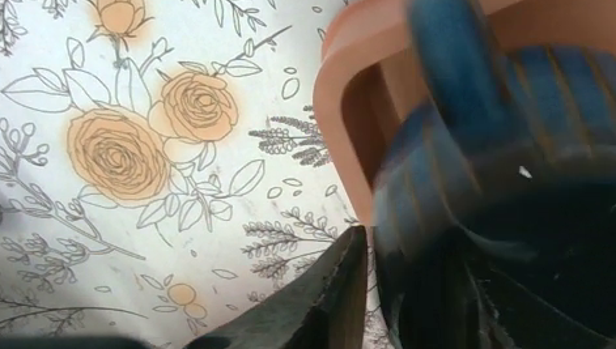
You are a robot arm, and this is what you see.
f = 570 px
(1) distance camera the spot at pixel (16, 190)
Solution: Roughly 9.6 inches.
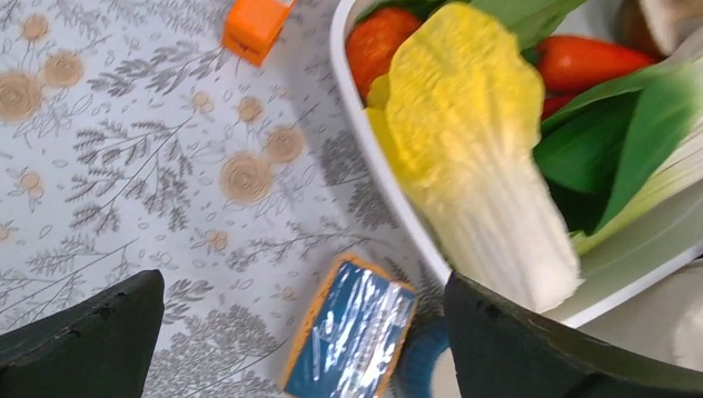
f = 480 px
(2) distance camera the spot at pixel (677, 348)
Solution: Roughly 12.3 inches.
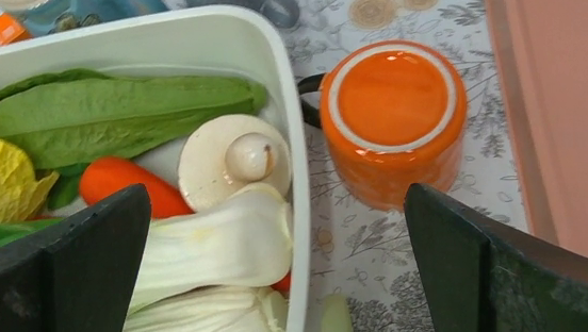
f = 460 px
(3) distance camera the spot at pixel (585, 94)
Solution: Roughly 12.1 inches.
